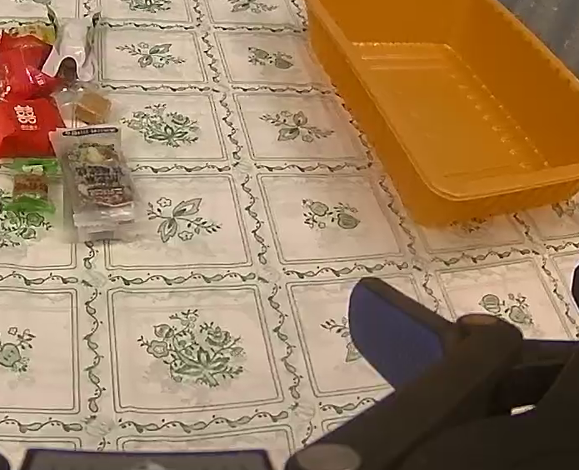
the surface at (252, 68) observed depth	49 cm
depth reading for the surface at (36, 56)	40 cm
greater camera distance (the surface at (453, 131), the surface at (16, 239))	the surface at (453, 131)
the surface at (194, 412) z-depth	30 cm
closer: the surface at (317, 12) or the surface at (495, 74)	the surface at (317, 12)
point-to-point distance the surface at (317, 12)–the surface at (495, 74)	20 cm
